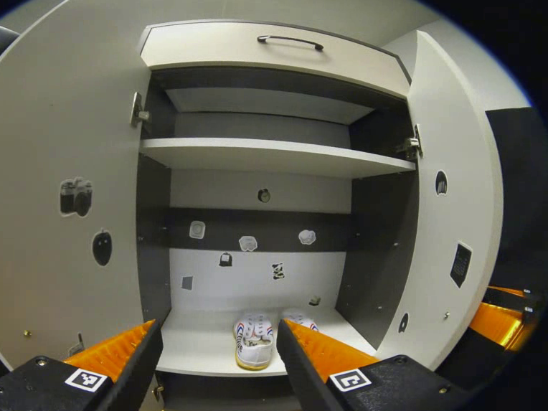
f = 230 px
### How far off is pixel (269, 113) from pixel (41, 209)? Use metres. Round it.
0.59 metres

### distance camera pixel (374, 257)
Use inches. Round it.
20 inches

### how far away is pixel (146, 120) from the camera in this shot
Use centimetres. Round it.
28 centimetres

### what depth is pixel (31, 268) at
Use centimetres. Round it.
8 centimetres

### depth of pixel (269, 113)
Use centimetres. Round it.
59 centimetres

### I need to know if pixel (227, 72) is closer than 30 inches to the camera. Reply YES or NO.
YES

